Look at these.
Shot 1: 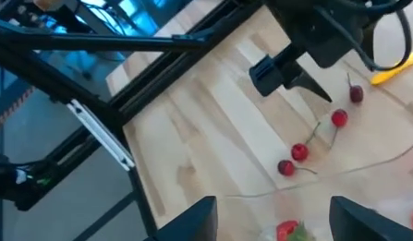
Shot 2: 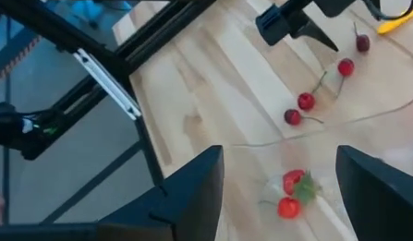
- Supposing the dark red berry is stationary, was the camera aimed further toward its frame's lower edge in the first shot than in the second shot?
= no
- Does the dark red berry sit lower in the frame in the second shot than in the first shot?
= no
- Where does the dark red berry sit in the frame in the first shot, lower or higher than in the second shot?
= lower
